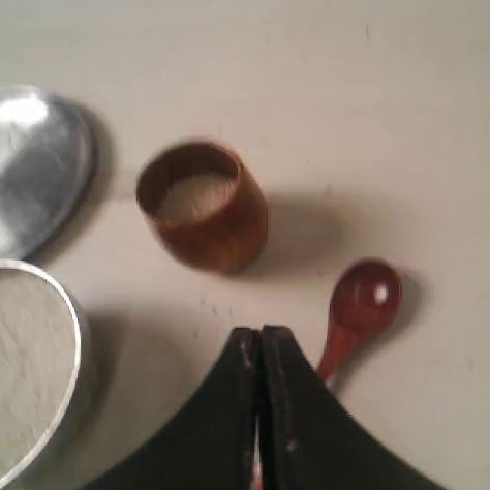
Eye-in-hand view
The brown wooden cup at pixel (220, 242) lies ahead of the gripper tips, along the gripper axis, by 0.172 metres.
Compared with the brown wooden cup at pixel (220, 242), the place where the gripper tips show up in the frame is lower.
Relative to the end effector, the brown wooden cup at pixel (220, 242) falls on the left.
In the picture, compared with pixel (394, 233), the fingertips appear lower.
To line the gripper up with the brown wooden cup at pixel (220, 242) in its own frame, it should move 0.023 metres left and 0.039 metres down.
